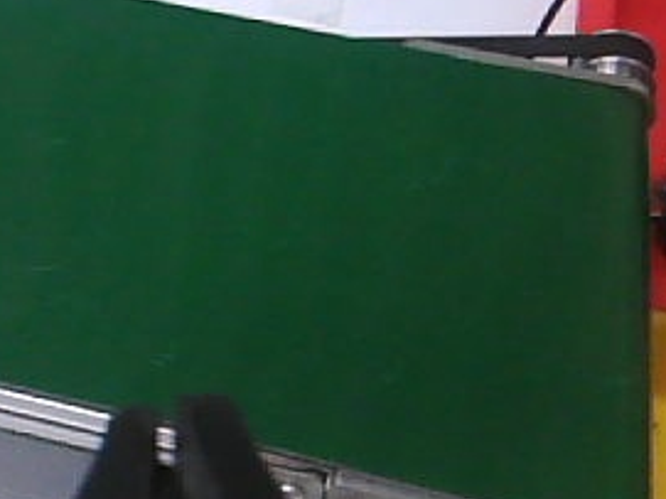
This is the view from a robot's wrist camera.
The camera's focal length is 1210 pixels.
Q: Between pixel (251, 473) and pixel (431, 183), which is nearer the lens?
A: pixel (251, 473)
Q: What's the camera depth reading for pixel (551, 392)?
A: ~323 millimetres
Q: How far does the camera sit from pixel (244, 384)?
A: ~312 millimetres
